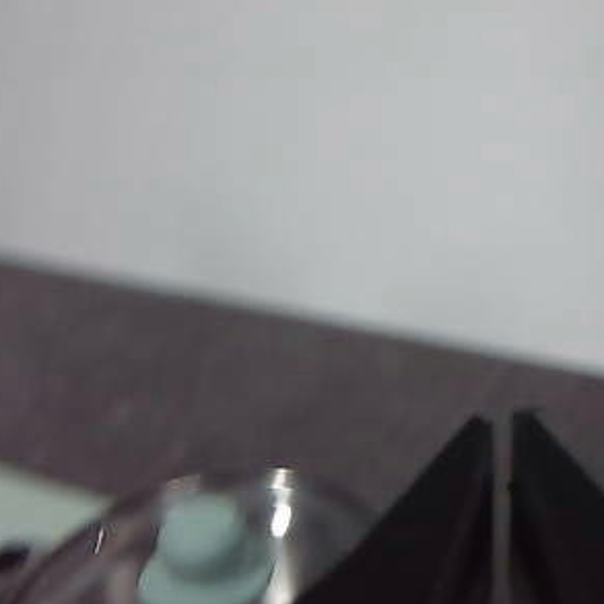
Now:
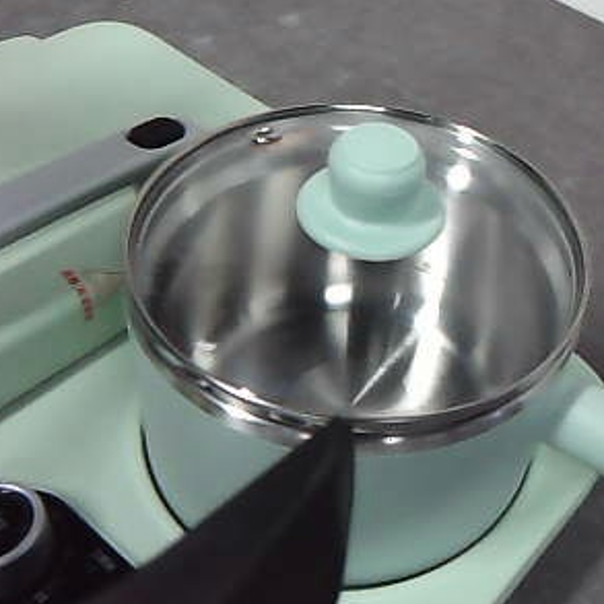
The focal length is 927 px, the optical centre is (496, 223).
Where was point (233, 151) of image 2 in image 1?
[76, 558]
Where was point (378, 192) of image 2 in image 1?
[209, 557]
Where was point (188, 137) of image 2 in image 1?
[33, 554]
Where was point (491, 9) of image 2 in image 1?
[310, 350]
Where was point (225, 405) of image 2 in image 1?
out of view
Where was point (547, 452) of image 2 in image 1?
out of view
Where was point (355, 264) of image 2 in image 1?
out of view
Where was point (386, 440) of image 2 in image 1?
out of view
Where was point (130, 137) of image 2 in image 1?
out of view
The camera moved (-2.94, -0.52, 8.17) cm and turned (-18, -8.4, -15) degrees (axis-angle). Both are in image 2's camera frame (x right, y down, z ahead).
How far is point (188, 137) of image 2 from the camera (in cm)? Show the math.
Match in image 1: (33, 554)
Lens distortion: small
Corrected for the turn = (33, 554) rotated by (18, 8.4, 15) degrees = (180, 143)
Disparity in x = 180 - 188 = -8 px, too small to triangulate
Estimated depth ≈ 37.9 cm
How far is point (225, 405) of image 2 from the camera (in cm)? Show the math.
Match in image 1: out of view, so can't triangulate
Estimated depth ≈ 26.6 cm
